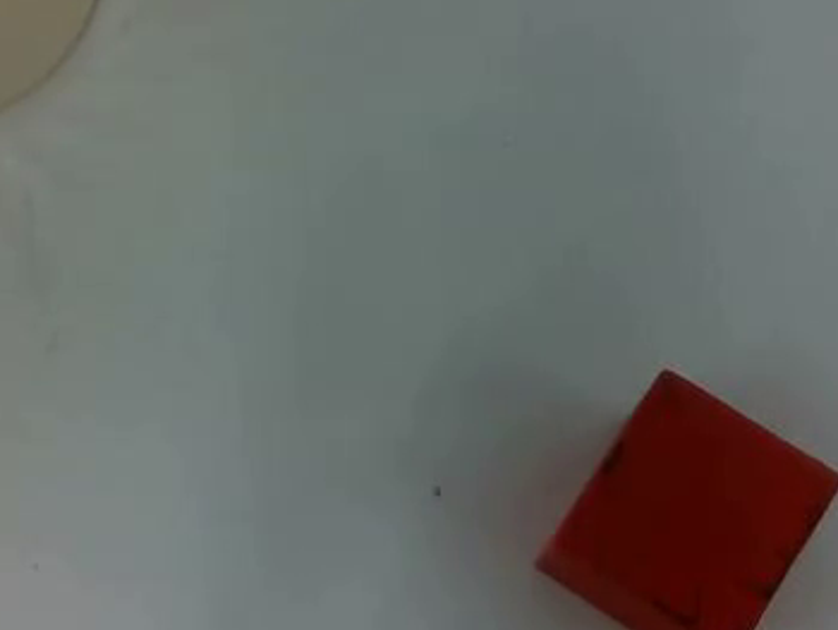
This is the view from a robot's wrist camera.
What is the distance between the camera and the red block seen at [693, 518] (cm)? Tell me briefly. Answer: The range from the camera to the red block seen at [693, 518] is 33.6 centimeters.
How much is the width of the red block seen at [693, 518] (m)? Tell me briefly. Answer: In reality, the red block seen at [693, 518] is 0.049 meters wide.
